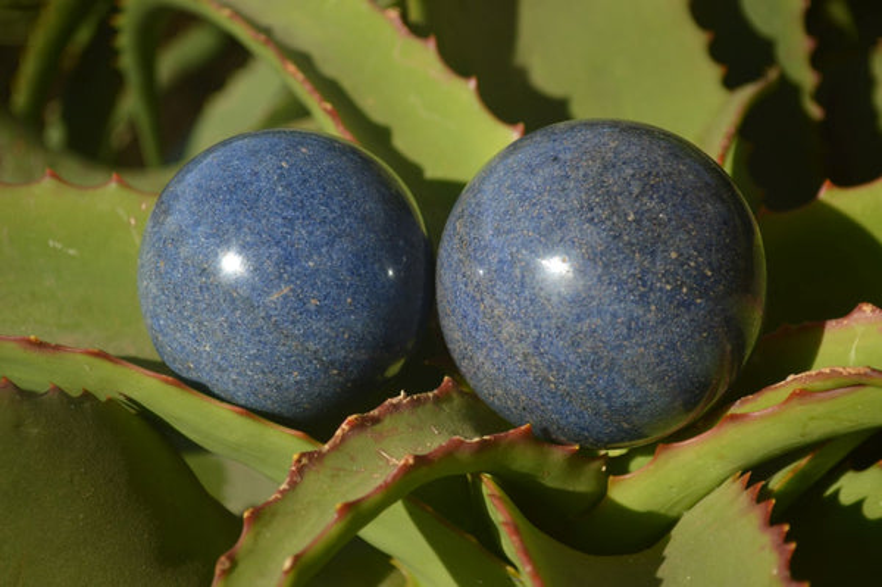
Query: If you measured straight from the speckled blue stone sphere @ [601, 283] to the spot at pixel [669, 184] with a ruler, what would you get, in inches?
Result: Best guess: 1.0 inches.
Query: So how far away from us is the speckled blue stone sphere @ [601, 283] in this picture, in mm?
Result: The camera is 291 millimetres from the speckled blue stone sphere @ [601, 283].
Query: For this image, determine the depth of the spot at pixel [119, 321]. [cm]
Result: The camera is 33.9 centimetres from the spot at pixel [119, 321].
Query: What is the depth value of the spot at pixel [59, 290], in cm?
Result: 33.7 centimetres, roughly.
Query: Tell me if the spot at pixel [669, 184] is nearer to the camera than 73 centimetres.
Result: yes
